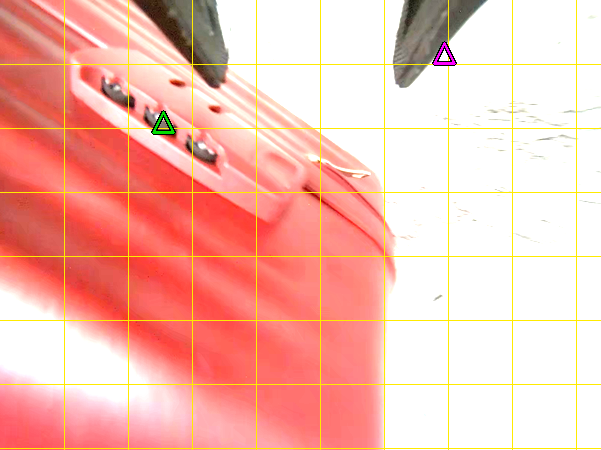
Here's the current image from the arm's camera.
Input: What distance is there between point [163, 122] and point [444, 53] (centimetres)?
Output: 20
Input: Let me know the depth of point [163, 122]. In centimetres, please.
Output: 12
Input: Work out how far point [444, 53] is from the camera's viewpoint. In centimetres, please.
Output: 18
